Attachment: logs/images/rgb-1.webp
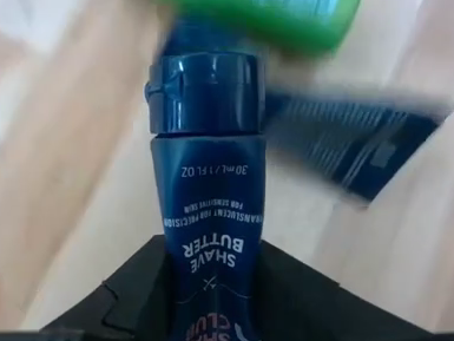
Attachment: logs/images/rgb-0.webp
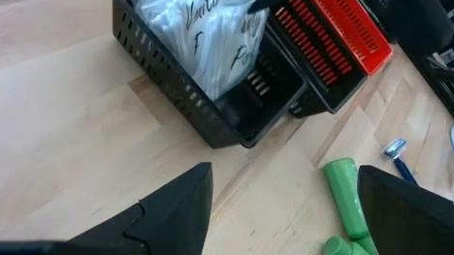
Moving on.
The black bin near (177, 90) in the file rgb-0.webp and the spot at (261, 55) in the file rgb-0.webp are 10.0 centimeters apart.
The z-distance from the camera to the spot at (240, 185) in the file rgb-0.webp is 27.1 centimeters.
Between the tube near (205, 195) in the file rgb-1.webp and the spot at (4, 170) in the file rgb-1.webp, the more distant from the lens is the spot at (4, 170) in the file rgb-1.webp.
